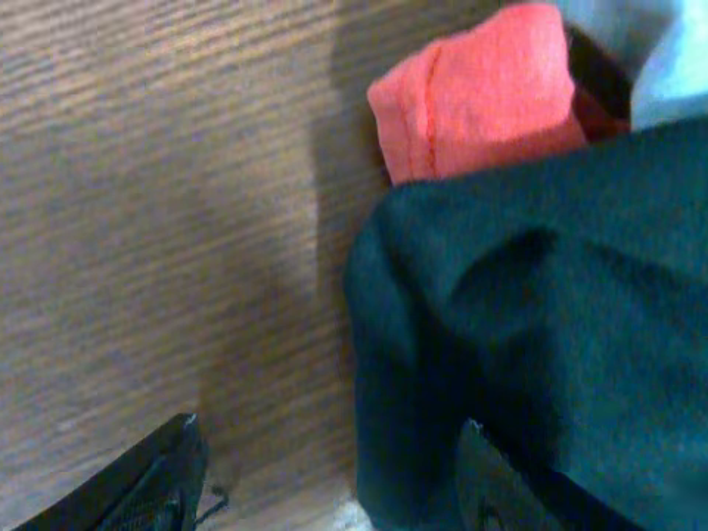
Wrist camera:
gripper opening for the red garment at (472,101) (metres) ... 0.037
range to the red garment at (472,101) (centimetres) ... 8.9
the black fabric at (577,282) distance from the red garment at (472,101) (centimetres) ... 3.8
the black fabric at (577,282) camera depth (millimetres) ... 81
